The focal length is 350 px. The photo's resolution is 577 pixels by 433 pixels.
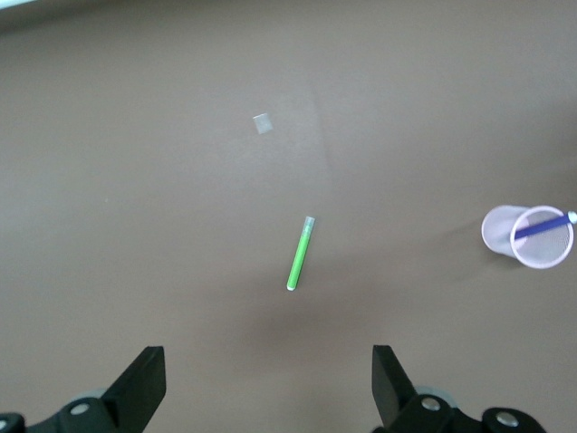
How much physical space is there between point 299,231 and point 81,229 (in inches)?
15.11

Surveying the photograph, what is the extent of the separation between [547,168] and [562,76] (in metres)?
0.15

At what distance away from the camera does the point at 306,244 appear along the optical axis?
0.60 meters

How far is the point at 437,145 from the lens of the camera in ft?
1.91

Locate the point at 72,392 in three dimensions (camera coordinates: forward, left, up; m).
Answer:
(0.647, 0.401, -0.328)

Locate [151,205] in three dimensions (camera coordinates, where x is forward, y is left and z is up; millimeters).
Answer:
(610, 237, 20)

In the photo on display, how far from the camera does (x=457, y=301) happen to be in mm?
605

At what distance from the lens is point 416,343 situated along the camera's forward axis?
61.4 cm

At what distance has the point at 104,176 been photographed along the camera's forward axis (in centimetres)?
60.9

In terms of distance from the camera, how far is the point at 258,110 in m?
0.59

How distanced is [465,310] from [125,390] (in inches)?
24.39

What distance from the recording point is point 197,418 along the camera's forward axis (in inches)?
25.27

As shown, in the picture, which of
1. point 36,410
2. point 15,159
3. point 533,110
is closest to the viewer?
point 533,110

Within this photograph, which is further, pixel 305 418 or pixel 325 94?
pixel 305 418

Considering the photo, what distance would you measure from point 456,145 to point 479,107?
0.233ft

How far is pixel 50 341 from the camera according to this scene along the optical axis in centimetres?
64.0

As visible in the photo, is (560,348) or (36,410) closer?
(560,348)

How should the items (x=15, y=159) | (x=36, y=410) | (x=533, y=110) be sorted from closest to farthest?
(x=533, y=110)
(x=15, y=159)
(x=36, y=410)

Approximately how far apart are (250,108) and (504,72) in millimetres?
422

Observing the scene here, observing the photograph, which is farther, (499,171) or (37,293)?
(37,293)

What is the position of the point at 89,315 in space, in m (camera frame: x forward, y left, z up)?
(0.633, 0.361, -0.180)

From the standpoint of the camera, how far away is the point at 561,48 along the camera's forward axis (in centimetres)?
56.1

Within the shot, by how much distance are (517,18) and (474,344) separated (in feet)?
1.80
